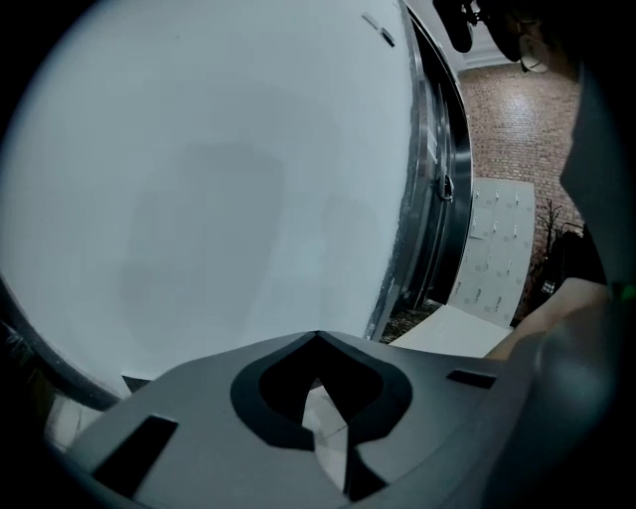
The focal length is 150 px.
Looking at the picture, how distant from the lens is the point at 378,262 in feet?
1.193

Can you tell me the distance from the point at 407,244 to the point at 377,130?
305mm

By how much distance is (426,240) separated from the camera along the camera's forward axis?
1.057 metres

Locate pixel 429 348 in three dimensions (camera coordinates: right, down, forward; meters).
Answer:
(0.572, 0.498, 0.583)

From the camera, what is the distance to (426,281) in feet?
3.608

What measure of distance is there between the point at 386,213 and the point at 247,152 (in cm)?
31.6

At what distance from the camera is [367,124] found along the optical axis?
263mm

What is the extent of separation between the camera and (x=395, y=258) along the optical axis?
15.20 inches

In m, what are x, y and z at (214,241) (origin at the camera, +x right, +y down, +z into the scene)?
(-0.132, -0.013, 0.169)

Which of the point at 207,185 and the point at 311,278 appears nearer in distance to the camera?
the point at 207,185

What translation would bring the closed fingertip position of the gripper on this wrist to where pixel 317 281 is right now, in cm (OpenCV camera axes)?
(-0.9, 0.3, 16.3)

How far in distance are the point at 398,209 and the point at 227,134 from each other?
40.9cm

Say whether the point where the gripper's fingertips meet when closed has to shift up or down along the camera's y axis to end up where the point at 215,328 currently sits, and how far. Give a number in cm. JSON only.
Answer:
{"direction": "down", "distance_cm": 6.3}

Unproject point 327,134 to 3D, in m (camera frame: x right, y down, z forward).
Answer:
(0.016, -0.203, 0.222)

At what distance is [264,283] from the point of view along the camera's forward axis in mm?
219

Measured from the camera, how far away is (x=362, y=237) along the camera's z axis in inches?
12.30

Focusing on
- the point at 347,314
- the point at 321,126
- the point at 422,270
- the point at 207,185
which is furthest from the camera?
the point at 422,270

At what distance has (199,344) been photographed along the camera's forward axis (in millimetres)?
173

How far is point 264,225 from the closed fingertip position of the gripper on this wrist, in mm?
153

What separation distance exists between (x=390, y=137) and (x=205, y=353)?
598mm

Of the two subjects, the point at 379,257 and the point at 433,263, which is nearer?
the point at 379,257

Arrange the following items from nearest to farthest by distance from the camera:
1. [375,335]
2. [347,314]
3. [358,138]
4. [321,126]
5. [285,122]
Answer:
[285,122] → [321,126] → [358,138] → [347,314] → [375,335]

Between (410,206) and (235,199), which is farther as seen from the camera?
(410,206)

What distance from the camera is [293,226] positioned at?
0.226 metres

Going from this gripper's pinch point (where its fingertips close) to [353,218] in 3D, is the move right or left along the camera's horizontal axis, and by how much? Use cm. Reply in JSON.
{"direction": "right", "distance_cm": 6.2}

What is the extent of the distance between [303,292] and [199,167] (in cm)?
24.4

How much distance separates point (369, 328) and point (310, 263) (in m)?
0.300
